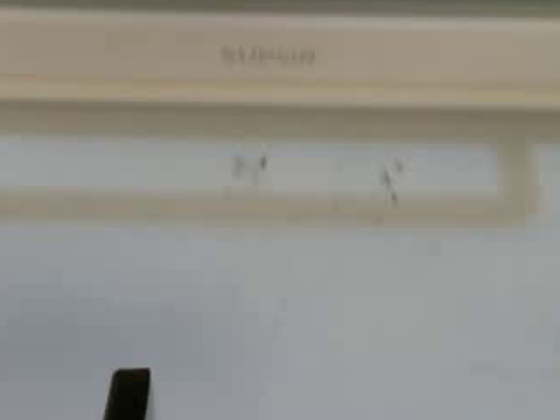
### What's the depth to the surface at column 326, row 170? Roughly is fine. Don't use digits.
fifty centimetres

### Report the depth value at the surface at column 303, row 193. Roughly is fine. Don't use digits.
forty-nine centimetres

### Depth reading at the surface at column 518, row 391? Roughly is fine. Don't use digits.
forty-four centimetres

